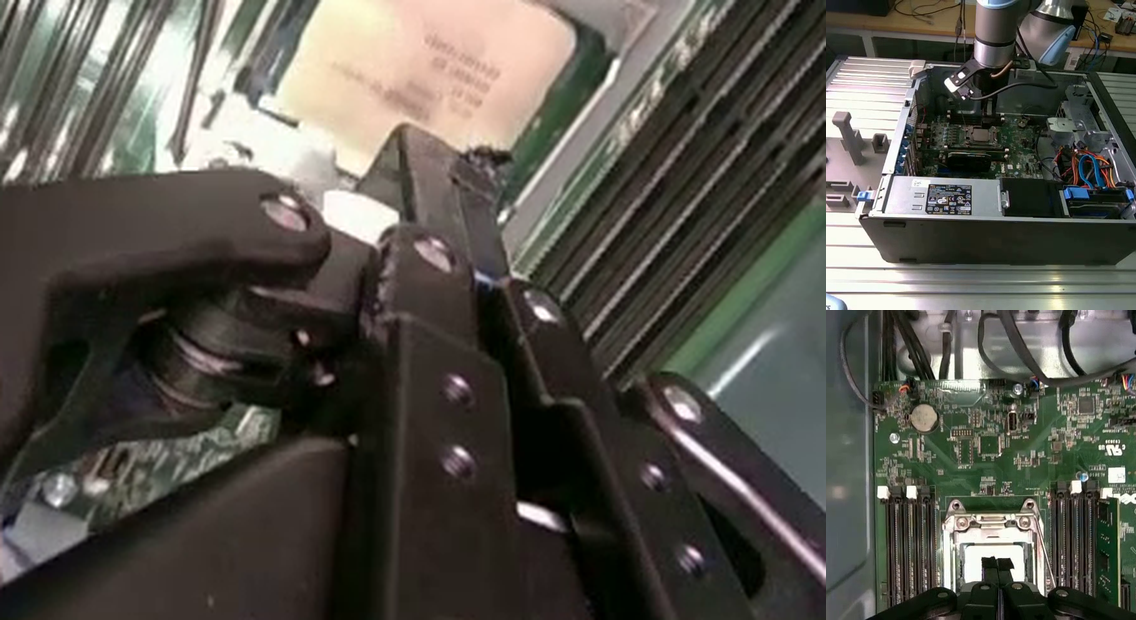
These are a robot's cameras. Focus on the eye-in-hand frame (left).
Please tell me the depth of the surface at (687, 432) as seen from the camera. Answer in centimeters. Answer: 11.8 cm.
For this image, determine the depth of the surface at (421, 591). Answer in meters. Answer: 0.069 m.
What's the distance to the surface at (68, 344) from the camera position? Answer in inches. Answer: 3.6 in.
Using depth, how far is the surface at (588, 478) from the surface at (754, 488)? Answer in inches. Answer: 1.1 in.
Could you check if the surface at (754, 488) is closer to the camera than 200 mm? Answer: Yes.
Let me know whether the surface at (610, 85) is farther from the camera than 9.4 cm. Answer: Yes.
